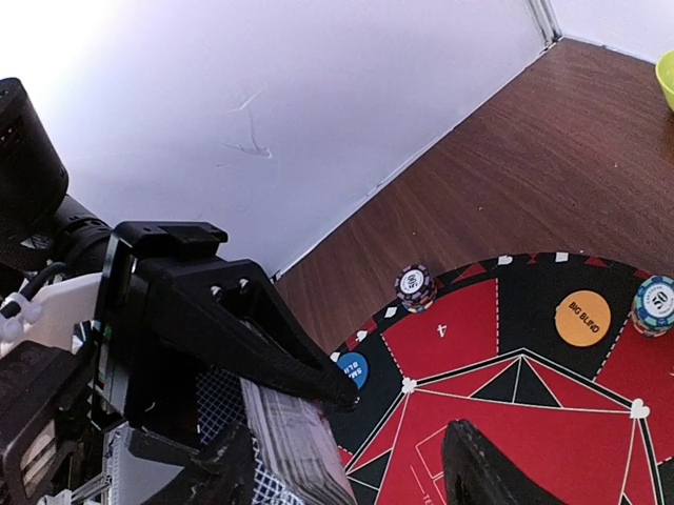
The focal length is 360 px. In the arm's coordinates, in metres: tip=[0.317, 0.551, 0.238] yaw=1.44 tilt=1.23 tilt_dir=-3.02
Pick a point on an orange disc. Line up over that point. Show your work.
Orange disc: at (581, 317)
Spot straight below the gripper: (509, 469)
Offset right in the image ≈ 0.090 m
Offset up in the image ≈ 0.100 m
Image right, in the arm's axes = (cos(yaw), sin(yaw)) = (cos(1.44), sin(1.44)) = (0.130, 0.991)
Image up, in the arm's axes = (-sin(yaw), cos(yaw)) = (-0.991, 0.130)
Move = offset right · image right + offset up · image up = 0.090 · (0.130, 0.991) + 0.100 · (-0.991, 0.130) = (-0.087, 0.102) m
Target = tip + move = (0.317, 0.551) + (-0.087, 0.102) = (0.230, 0.653) m
Distance to move = √((-0.087)² + 0.102²) = 0.134 m
Lined up already (within 0.02 m)? 0.134 ≥ 0.02, so no
